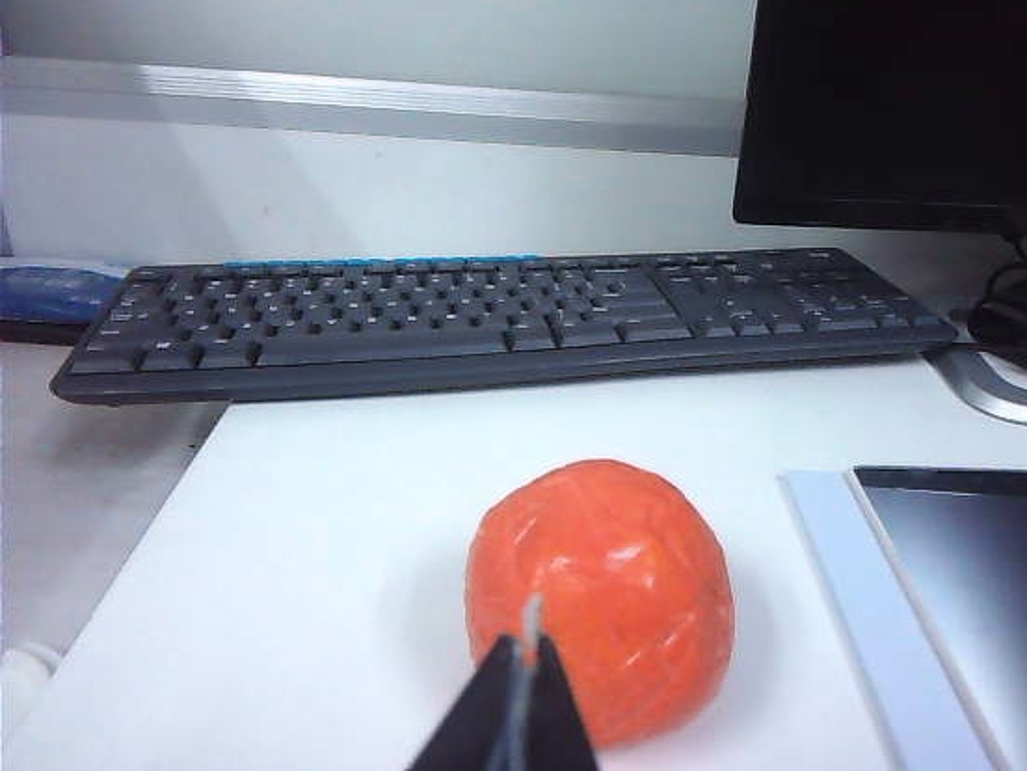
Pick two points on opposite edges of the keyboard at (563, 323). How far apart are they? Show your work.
True size ≈ 44.0 cm
Edges: (83, 338), (936, 313)
Apparent size = √((936 − 83)² + (338 − 313)²) = 853 px
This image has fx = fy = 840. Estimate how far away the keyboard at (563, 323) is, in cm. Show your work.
Depth = focal length × true size ÷ apparent size = 840 × 44.0 ÷ 853 = 43.3 cm
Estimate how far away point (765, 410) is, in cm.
41.9
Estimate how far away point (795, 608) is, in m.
0.292
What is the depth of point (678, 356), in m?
0.432
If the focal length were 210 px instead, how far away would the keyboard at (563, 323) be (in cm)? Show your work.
Depth = focal length × true size ÷ apparent size = 210 × 44.0 ÷ 853 = 10.8 cm
